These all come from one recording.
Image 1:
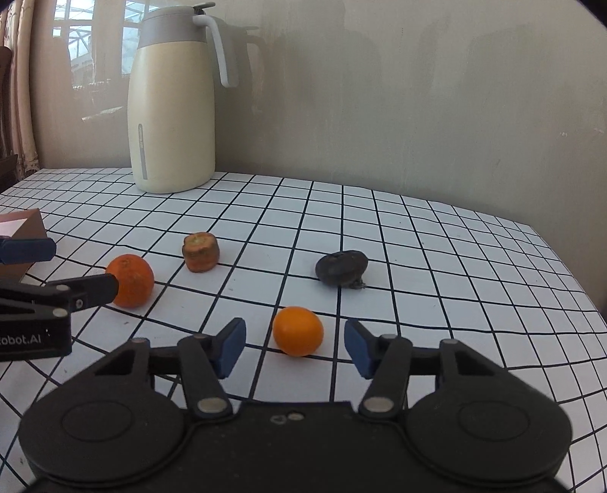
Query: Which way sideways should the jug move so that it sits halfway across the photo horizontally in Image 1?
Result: right
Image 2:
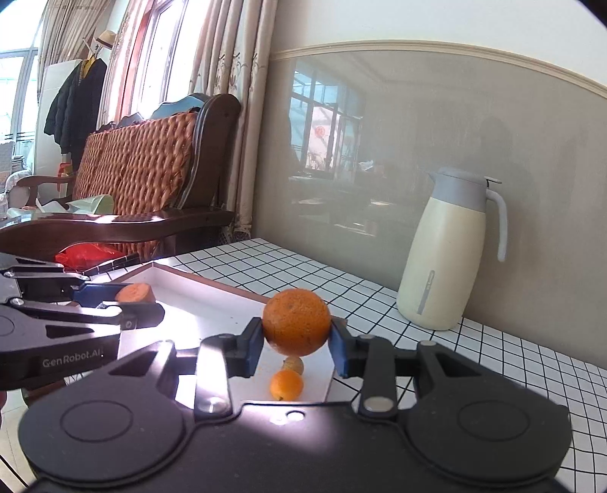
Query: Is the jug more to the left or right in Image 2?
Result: right
